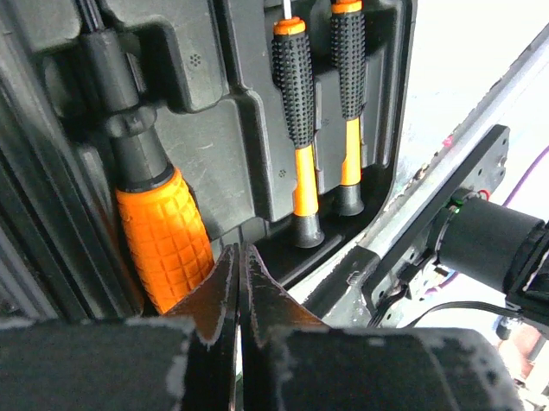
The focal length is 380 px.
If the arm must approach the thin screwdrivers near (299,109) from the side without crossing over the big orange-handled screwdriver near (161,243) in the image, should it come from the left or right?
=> Right.
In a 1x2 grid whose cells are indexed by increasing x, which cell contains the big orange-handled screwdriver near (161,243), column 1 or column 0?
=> Column 0.
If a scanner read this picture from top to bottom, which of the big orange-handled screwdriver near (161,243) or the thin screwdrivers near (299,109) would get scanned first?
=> The thin screwdrivers.
